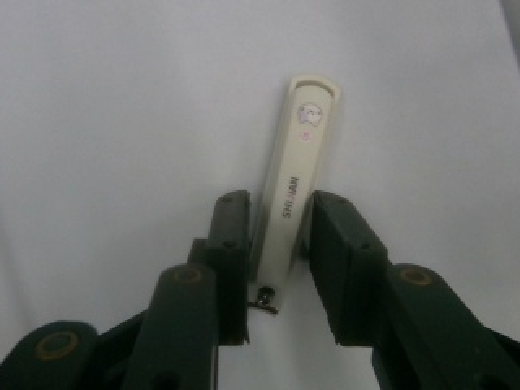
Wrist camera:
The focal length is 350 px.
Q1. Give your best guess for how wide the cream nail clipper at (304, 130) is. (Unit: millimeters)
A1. 12

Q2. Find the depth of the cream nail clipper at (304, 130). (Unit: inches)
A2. 4.0

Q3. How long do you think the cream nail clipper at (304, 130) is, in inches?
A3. 2.7

